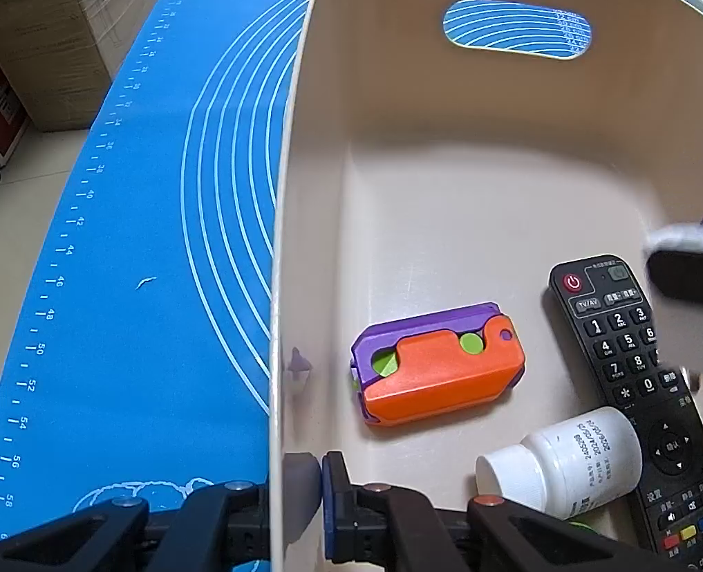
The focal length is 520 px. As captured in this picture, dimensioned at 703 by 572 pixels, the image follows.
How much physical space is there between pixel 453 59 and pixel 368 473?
208mm

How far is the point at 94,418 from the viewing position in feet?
0.694

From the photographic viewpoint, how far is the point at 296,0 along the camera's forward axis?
14.75 inches

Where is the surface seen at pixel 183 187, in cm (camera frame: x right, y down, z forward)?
(-9.3, -5.7, 27.7)

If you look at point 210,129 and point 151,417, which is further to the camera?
point 210,129

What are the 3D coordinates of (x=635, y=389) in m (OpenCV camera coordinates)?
(0.125, 0.042, 0.197)

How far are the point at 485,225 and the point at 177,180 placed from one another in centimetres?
17.1

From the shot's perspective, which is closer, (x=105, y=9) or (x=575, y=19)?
(x=575, y=19)

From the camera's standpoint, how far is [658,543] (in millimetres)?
162

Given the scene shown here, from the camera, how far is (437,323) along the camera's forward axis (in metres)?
0.212

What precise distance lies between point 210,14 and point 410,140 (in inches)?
8.55

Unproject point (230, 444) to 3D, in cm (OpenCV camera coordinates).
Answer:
(-5.1, 6.7, 20.8)

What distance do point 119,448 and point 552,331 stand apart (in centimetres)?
20.7

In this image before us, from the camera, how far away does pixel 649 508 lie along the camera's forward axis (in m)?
0.170

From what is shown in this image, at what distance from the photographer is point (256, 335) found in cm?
23.3

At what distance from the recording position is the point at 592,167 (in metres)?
0.282

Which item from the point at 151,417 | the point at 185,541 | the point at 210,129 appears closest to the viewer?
the point at 185,541

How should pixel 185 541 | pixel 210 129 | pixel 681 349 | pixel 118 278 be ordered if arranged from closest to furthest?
pixel 185 541 → pixel 681 349 → pixel 118 278 → pixel 210 129

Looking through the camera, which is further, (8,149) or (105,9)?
(8,149)

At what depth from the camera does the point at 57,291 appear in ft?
0.802

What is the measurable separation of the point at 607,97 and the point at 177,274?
257mm

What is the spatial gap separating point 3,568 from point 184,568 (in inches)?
1.11

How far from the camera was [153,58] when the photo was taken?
33.9 cm
